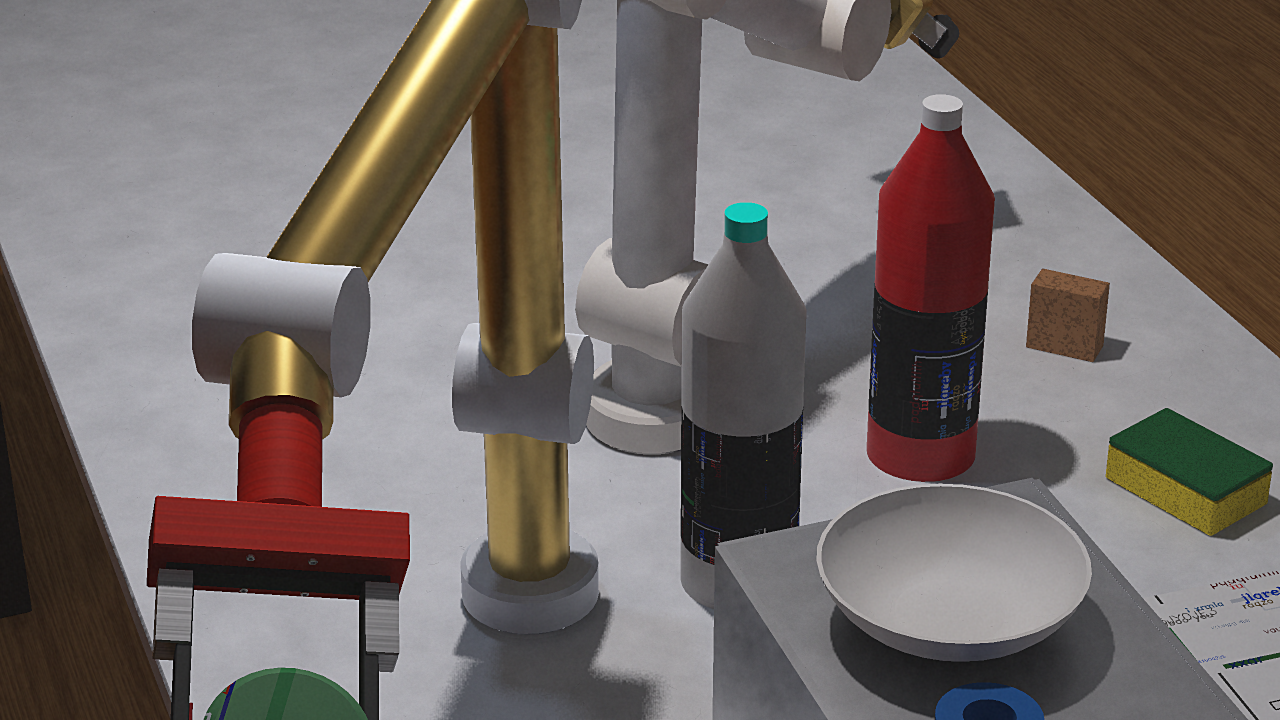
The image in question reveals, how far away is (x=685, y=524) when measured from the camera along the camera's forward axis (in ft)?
6.346

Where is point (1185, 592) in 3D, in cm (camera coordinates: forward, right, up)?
(196.2, 40.7, -17.3)

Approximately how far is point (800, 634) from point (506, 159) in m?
0.368

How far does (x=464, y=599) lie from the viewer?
76.40 inches

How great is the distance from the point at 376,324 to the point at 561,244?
537 millimetres

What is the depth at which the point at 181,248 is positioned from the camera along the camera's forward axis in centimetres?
242.2

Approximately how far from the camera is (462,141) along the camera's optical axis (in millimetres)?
2609

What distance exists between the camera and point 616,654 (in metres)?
1.900

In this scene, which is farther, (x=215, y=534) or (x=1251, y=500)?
(x=1251, y=500)

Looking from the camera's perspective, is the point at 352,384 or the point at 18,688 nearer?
the point at 352,384

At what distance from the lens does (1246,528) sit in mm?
2033

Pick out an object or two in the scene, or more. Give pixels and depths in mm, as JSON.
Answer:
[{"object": "bowl", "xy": [953, 570], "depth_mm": 1710}]

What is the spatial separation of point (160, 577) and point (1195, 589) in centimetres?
86.4

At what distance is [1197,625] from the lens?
1.927m

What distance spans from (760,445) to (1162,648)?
1.144ft

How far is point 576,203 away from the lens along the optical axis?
249.6 centimetres

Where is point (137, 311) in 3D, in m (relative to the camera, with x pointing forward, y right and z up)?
(2.324, -0.444, 0.043)
